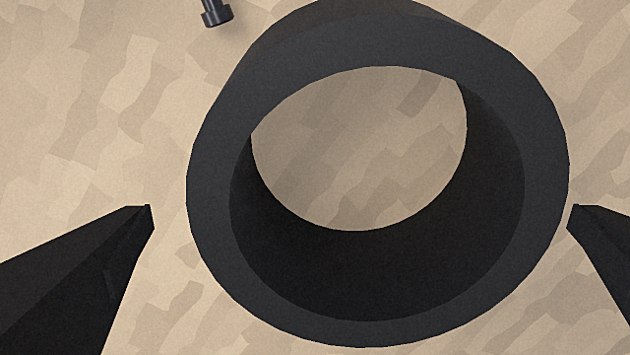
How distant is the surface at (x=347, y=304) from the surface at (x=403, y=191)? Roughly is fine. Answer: ~5 cm
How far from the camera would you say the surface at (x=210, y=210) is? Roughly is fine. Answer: ~12 cm
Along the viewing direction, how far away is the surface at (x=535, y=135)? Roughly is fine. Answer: ~11 cm
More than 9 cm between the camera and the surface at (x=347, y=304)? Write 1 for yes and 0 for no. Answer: 1
